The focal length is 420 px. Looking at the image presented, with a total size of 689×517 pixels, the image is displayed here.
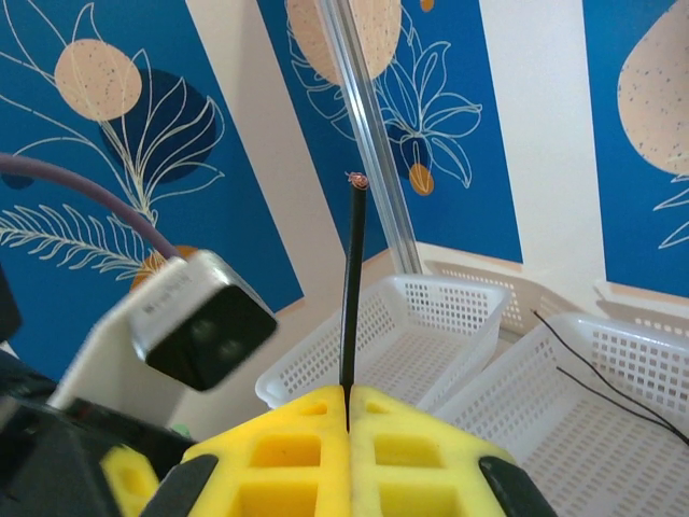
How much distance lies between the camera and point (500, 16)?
0.500m

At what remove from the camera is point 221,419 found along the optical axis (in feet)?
2.414

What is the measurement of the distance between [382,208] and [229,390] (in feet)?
1.440

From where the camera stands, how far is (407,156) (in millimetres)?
757

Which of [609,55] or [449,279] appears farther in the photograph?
[449,279]

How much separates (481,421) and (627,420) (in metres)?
0.174

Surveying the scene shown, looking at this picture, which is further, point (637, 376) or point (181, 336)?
point (637, 376)

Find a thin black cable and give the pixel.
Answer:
(352, 279)

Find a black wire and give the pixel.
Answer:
(610, 400)

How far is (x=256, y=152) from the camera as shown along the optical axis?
2.283ft

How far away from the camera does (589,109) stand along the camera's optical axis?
46.5 centimetres

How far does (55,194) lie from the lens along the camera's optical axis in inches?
21.97

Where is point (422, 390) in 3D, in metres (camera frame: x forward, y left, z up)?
(0.644, -0.122, -0.201)

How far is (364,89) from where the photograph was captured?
29.29 inches

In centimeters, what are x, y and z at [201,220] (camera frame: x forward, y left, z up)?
(66.9, 22.2, 6.1)

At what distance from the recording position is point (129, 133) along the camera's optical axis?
1.959ft

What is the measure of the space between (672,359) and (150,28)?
0.772 m
